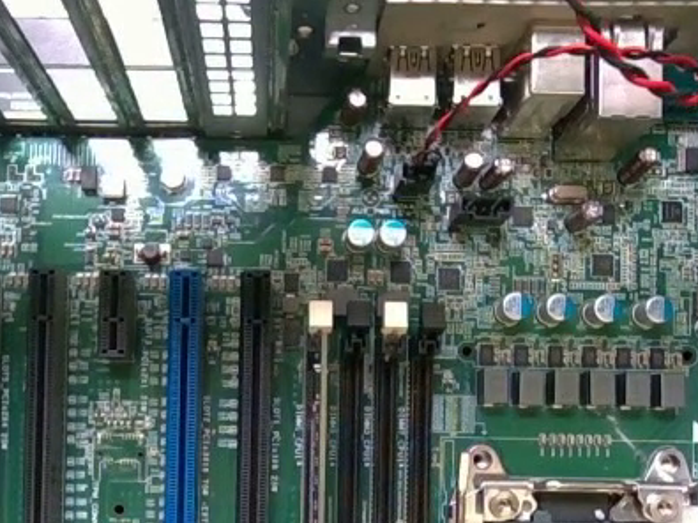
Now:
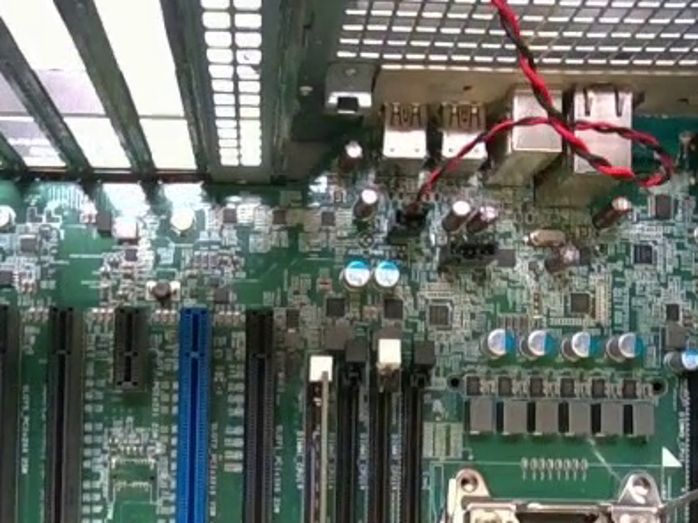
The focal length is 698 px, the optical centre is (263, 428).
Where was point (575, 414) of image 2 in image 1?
[597, 385]
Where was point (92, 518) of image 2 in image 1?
[77, 497]
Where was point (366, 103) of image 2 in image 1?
[370, 43]
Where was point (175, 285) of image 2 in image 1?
[165, 247]
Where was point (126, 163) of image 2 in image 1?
[112, 116]
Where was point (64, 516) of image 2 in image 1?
[45, 495]
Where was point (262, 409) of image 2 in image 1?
[258, 379]
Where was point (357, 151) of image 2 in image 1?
[361, 99]
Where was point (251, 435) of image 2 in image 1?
[246, 408]
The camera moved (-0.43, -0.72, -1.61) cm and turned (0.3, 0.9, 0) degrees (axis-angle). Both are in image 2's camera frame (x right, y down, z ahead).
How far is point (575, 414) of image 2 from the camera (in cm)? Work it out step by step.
Match in image 1: (597, 385)
Lens distortion: small
Without the rotation = (597, 385) rotated by (-0.3, -0.9, 0) degrees = (584, 389)
Shift in y = 389 - 414 = -25 px
Pixels from centre = 389 - 428 = -39 px
Depth = (focal length · move down - pixels from centre · move ahead) / shift = (698 · (-0.72) - (-39) · (-1.61)) / (-25) = (-502.56 - 62.79) / (-25) = -565.35 / (-25) = 22.6 cm
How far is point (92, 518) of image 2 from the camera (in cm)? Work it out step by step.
Match in image 1: (77, 497)
Lens distortion: small
Without the rotation = (77, 497) rotated by (-0.3, -0.9, 0) degrees = (65, 501)
Shift in x = 65 - 92 = -27 px
Pixels from centre = 65 - 263 = -198 px
Depth = (focal length · move right - pixels from centre · move ahead) / shift = (698 · (-0.43) - (-198) · (-1.61)) / (-27) = (-300.14 - 318.78) / (-27) = -618.92 / (-27) = 22.9 cm
